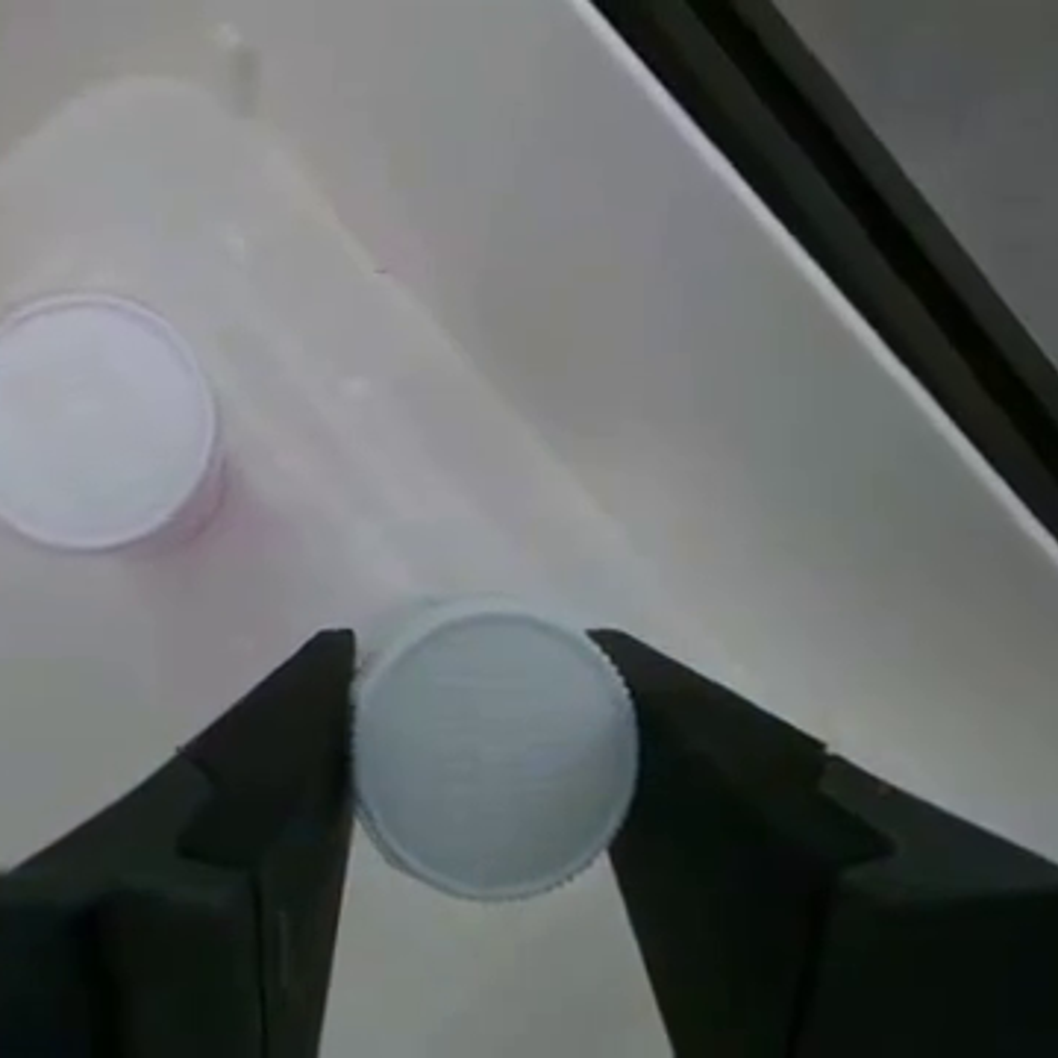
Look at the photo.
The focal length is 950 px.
Scanning the photo from its right edge to its left, does the centre come after or before the white plastic bin at (856, 383)?
[A] before
[B] after
[B] after
Is more or less of the white plastic bin at (856, 383) found on the photo's right half than on its left half?
[A] less
[B] more
[B] more
